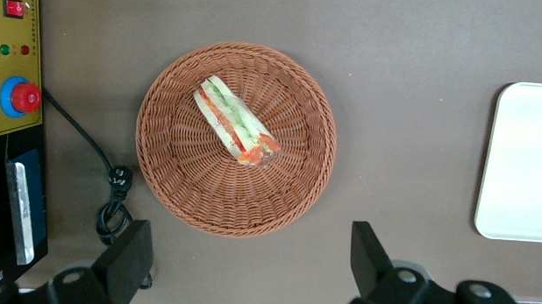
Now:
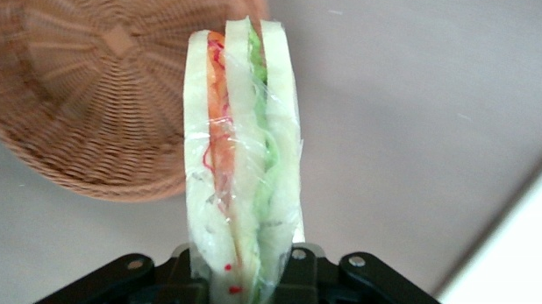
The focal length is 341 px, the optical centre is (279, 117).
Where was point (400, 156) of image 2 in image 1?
[417, 135]
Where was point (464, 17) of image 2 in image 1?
[417, 51]
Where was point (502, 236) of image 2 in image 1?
[493, 155]
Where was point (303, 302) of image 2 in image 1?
on the gripper
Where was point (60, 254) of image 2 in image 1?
[233, 293]
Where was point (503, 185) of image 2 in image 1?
[479, 127]
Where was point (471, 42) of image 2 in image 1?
[426, 61]
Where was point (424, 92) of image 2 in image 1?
[414, 96]
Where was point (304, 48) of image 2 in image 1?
[341, 100]
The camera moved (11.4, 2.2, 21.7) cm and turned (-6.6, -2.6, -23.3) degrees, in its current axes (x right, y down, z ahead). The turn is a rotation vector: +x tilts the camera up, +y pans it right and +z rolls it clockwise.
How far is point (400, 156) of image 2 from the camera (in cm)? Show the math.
Match in image 1: (417, 135)
Lens distortion: small
Without the rotation = (417, 135) rotated by (6.6, 2.6, 23.3) degrees = (423, 154)
Shift in x = 423 - 400 = 23 px
Pixels from centre = 423 - 279 = 144 px
Depth = (focal length * move right - pixels from centre * move ahead) / shift = (341 * 11.4 - 144 * 21.7) / 23 = (3887.4 - 3124.8) / 23 = 762.6 / 23 = 33.2 cm
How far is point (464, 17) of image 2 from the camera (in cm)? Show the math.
Match in image 1: (417, 51)
Lens distortion: small
Without the rotation = (417, 51) rotated by (6.6, 2.6, 23.3) degrees = (462, 75)
Shift in y = 75 - 17 = 58 px
Pixels from centre = 75 - 117 = -42 px
Depth = (focal length * move down - pixels from centre * move ahead) / shift = (341 * 2.2 - (-42) * 21.7) / 58 = (750.2 - (-911.4)) / 58 = 1661.6 / 58 = 28.6 cm
